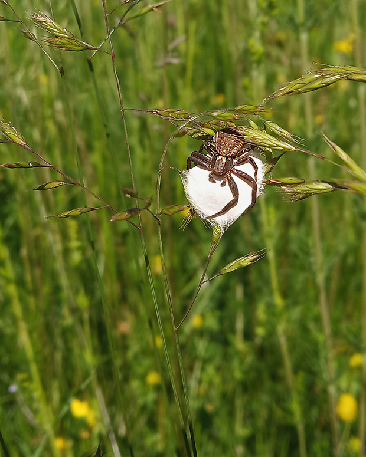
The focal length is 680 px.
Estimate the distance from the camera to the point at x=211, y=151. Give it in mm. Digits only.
147
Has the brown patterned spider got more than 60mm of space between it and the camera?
yes
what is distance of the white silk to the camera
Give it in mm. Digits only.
146
